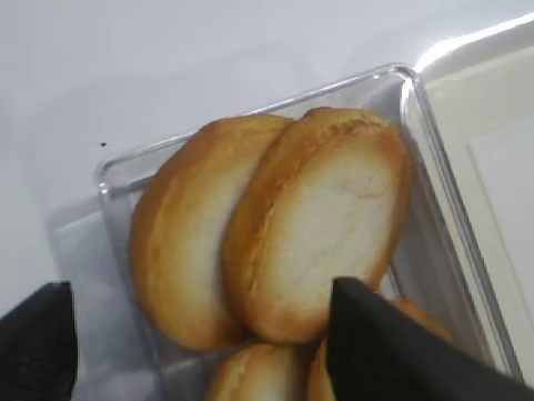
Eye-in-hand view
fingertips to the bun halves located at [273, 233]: 75 millimeters.
